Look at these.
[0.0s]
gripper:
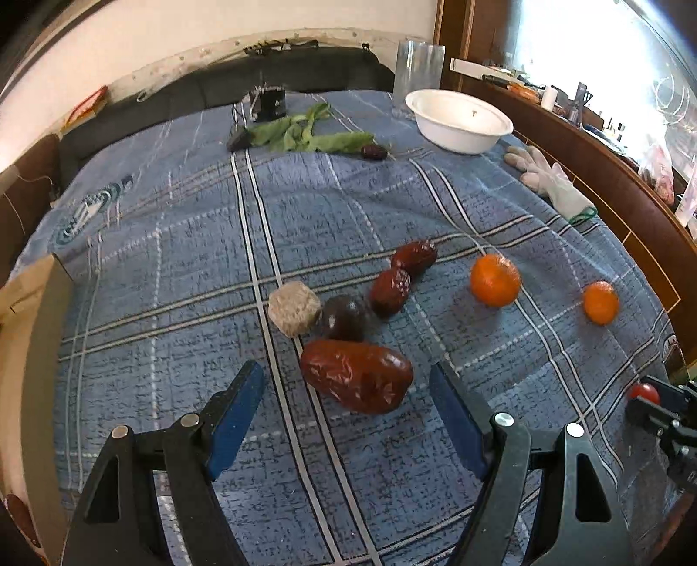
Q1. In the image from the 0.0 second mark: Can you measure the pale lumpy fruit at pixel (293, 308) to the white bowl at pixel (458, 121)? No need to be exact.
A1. Approximately 37 cm.

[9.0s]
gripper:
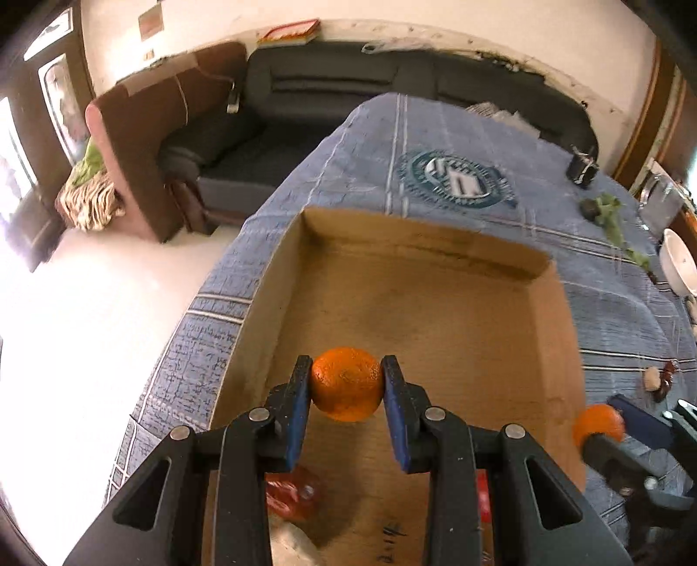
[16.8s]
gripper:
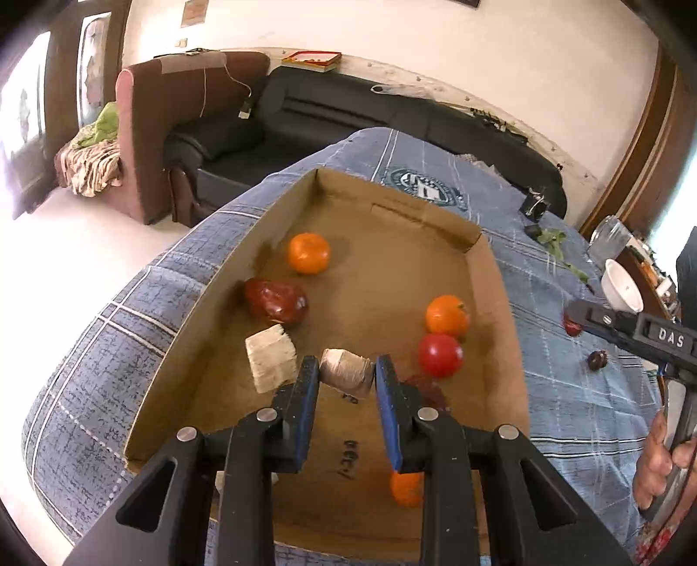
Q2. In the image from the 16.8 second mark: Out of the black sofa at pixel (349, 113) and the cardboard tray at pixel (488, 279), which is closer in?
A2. Looks like the cardboard tray.

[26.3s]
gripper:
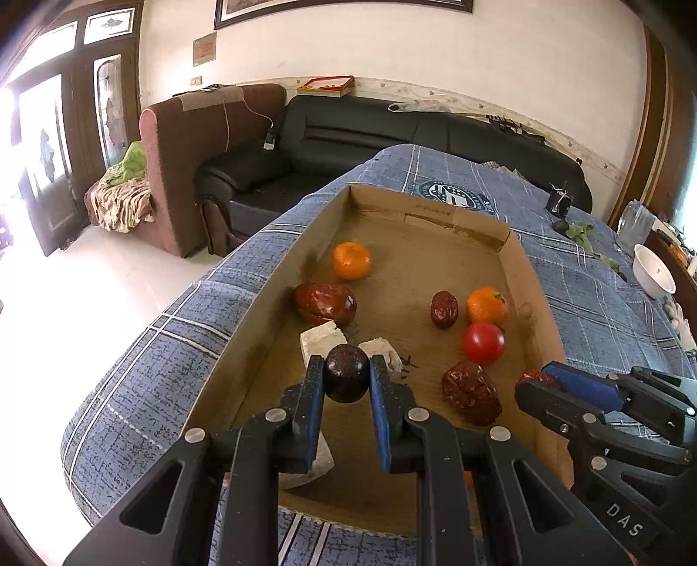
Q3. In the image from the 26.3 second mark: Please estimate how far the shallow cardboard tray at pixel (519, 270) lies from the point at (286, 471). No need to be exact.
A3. It's about 26 cm.

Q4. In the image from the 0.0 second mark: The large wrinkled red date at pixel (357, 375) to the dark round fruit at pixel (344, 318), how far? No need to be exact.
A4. Estimated: 3 cm.

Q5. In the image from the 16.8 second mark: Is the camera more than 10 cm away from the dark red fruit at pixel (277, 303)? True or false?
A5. true

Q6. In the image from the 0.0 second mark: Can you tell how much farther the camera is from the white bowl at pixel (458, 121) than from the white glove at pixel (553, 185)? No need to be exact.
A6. 8 cm more distance.

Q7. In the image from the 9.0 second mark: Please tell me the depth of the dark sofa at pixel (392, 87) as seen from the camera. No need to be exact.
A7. The dark sofa at pixel (392, 87) sits about 90 cm away.

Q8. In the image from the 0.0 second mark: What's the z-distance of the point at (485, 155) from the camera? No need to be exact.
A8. Estimated at 30 cm.

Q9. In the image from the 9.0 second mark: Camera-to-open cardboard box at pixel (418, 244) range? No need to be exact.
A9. The open cardboard box at pixel (418, 244) sits about 19 cm away.

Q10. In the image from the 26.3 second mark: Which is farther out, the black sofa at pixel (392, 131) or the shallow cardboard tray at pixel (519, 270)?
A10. Farther: the black sofa

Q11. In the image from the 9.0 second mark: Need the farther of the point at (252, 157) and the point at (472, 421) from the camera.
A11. Farther: the point at (252, 157)

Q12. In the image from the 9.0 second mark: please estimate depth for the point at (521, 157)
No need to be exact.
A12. I'd say 34 cm.

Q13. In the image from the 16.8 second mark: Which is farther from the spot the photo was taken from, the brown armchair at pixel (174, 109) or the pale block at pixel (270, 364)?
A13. The brown armchair is deeper.

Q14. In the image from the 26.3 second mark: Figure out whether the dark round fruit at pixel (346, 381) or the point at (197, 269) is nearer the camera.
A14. The dark round fruit at pixel (346, 381) is the nearer one.

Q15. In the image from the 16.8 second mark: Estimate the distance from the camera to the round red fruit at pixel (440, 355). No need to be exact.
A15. Estimated at 16 cm.

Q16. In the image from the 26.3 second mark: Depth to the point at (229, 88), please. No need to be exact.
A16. Maybe 102 cm.

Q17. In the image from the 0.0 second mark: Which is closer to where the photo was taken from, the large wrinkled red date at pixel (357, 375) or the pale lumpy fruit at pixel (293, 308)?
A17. Should be the large wrinkled red date.

